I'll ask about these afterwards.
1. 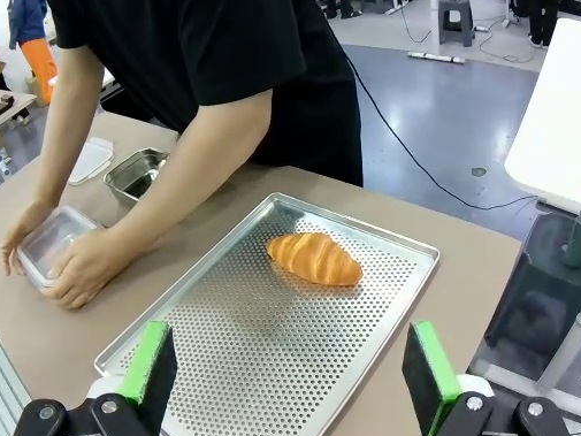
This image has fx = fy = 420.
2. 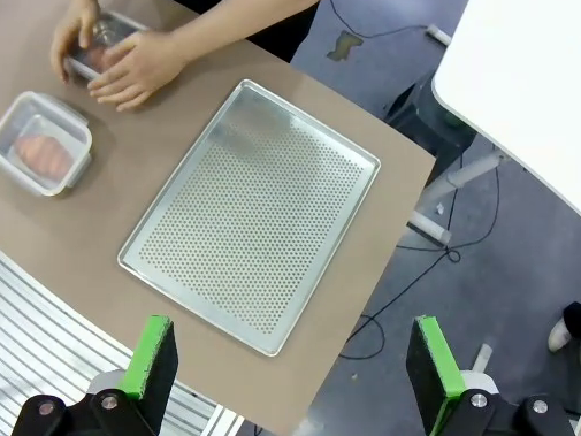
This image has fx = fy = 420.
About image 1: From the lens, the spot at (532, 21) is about ten feet away.
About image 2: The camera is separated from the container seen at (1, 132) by two feet.
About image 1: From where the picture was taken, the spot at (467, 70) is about ten feet away.
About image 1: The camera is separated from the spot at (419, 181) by seven feet.
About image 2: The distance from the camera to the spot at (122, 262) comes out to two feet.
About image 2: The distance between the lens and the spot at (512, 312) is six feet.
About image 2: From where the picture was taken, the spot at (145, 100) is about two feet away.
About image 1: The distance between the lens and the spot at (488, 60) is ten feet.
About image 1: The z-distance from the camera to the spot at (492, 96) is eight feet.
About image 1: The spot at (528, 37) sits eleven feet from the camera.
